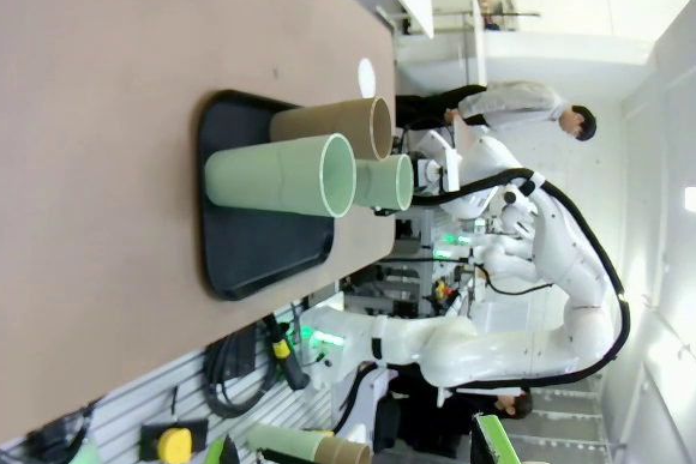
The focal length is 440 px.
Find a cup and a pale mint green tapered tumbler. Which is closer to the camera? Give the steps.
Cup: pixel (361, 120), depth ≈ 53.0 cm
Pale mint green tapered tumbler: pixel (300, 175), depth ≈ 41.6 cm
Depths: 41.6 < 53.0
Answer: pale mint green tapered tumbler
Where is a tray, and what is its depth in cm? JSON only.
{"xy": [255, 249], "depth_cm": 59.5}
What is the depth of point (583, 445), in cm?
374.9
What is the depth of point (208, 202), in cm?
49.7
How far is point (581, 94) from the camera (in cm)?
410.4
